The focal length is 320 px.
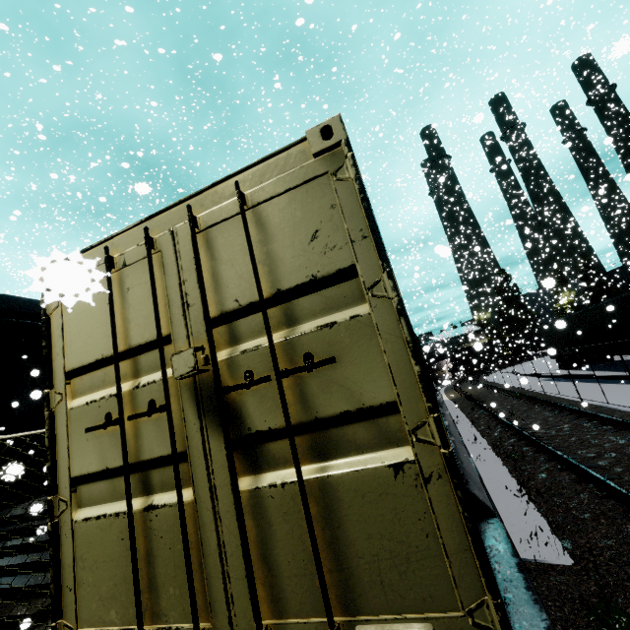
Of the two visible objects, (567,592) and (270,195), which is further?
(567,592)

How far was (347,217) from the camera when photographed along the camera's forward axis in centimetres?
171

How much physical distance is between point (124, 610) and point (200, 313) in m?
1.75

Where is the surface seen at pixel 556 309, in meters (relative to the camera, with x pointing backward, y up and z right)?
(-63.59, 1.09, 48.79)

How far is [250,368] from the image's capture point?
1776 millimetres

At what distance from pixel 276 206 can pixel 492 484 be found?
299 inches

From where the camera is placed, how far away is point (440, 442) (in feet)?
4.49

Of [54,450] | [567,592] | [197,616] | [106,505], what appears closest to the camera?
[197,616]

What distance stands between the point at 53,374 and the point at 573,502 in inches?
288

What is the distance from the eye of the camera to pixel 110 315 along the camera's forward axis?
212 cm

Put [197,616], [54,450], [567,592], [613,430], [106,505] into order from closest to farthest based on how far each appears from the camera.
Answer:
[197,616]
[106,505]
[54,450]
[567,592]
[613,430]

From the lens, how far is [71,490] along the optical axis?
2.07 metres

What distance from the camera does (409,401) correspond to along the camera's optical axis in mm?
1460

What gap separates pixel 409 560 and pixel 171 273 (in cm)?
203

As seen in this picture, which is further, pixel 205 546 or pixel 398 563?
pixel 205 546

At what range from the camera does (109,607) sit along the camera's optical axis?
184cm

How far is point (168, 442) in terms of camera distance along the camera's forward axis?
1882mm

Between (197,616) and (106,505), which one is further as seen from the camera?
(106,505)

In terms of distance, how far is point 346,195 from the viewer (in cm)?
173

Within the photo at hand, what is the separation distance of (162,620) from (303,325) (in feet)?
5.84

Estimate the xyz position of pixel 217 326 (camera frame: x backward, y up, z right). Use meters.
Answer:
(-1.93, -0.07, -0.60)

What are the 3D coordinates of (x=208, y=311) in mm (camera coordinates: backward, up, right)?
(-1868, 20, -633)

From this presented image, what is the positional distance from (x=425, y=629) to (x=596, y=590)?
398 cm
